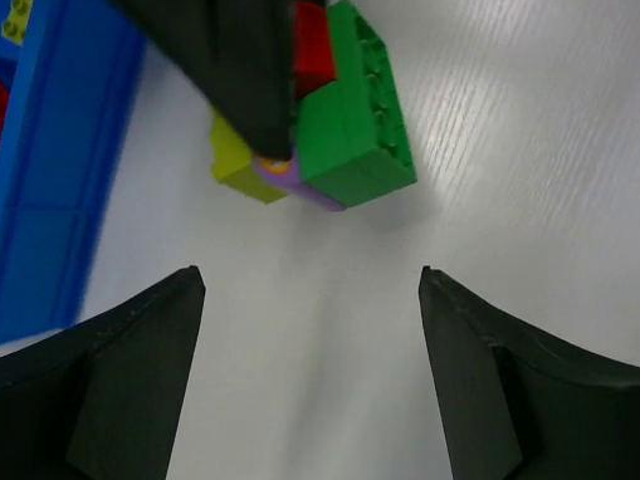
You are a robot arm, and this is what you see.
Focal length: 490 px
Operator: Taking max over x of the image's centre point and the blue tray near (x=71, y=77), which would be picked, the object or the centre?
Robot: the centre
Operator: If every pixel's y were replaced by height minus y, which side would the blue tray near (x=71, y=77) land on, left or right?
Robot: left
